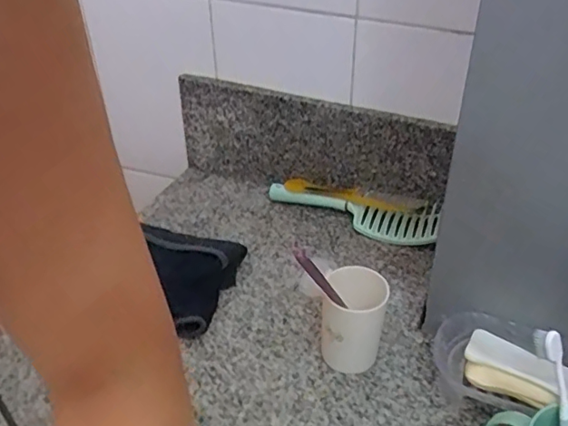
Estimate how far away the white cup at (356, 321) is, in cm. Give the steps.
Edge pixels: (360, 265), (341, 373)
Actual span parallel to the image plane ≈ 11.1 cm
Apparent span = √((360 − 341)² + (373 − 265)²) = 110 px
Focal length ≈ 530 px
Depth = focal length × actual span ÷ apparent span = 530 × 11.1 ÷ 110 = 53.5 cm
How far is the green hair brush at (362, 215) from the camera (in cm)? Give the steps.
Edge pixels: (269, 199), (439, 225)
Actual span parallel to the image plane ≈ 24.3 cm
Apparent span = √((439 − 269)² + (225 − 199)²) = 172 px
Depth = focal length × actual span ÷ apparent span = 530 × 24.3 ÷ 172 = 74.9 cm
